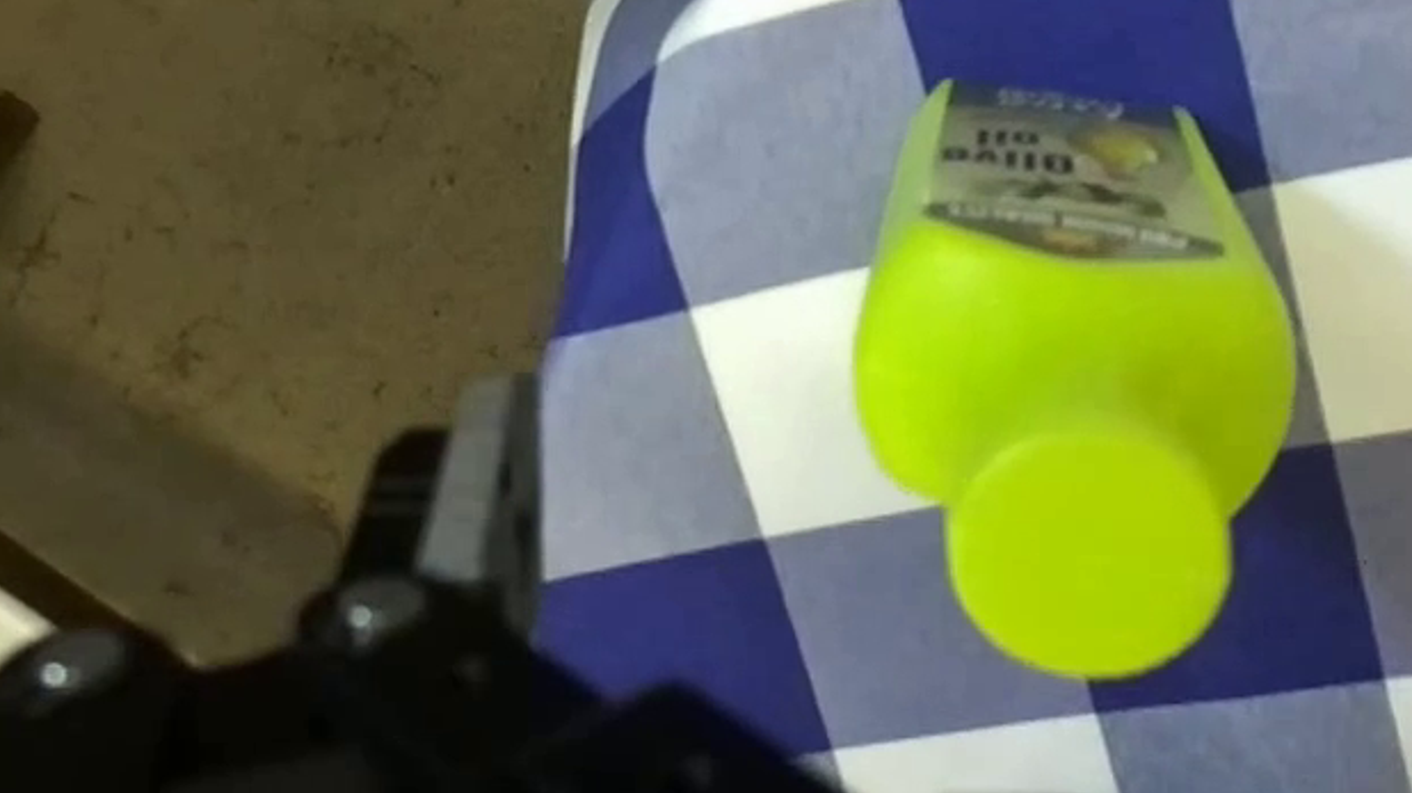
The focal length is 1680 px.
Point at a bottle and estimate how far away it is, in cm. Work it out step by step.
Position in the image: (1077, 339)
Opposite edges: (856, 327), (1284, 434)
Apparent size = √((1284 - 856)² + (434 - 327)²) = 441 px
Actual size ≈ 3.9 cm
Depth = focal length · actual size / apparent size = 1680 · 3.9 / 441 = 14.9 cm
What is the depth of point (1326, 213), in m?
0.232
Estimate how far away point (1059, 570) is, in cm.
13.0
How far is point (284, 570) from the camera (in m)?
1.238
